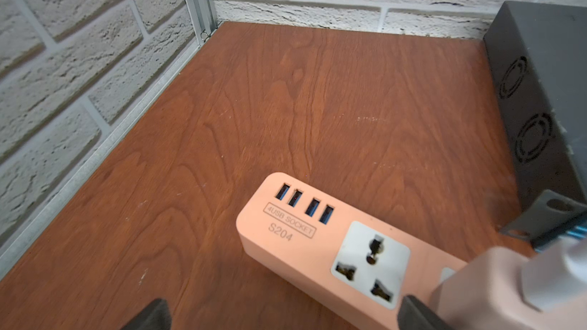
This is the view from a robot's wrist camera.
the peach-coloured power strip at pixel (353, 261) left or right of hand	right
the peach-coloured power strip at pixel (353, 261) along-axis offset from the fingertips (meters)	0.032
